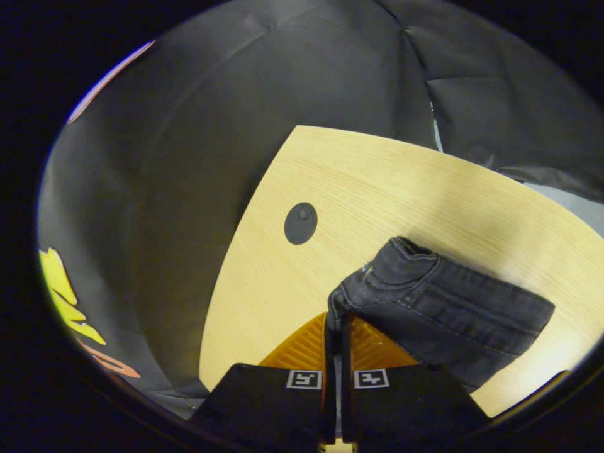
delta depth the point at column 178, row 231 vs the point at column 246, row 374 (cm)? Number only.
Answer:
22.7
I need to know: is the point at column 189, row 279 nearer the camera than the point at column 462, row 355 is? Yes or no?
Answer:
no
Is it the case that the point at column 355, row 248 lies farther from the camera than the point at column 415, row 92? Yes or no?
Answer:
no
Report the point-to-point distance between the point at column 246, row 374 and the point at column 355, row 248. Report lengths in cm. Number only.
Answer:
16.2
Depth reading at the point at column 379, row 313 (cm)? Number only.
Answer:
13.9
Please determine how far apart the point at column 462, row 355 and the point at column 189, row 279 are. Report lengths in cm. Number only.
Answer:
42.5
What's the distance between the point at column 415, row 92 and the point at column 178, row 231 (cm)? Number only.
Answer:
62.2
